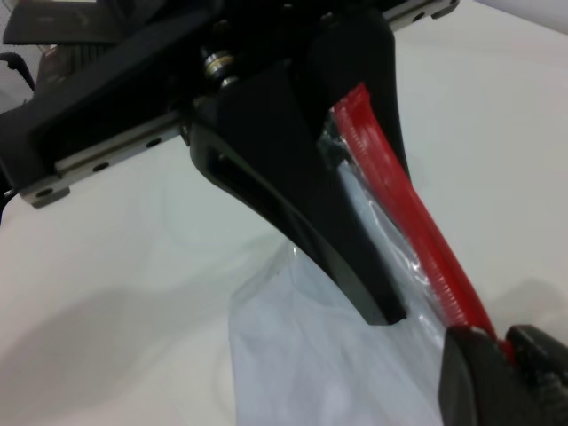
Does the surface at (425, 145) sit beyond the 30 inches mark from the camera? Nope.
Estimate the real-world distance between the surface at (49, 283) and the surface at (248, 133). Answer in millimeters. 429
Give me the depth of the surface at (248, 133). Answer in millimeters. 135
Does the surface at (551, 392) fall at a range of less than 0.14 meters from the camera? Yep.
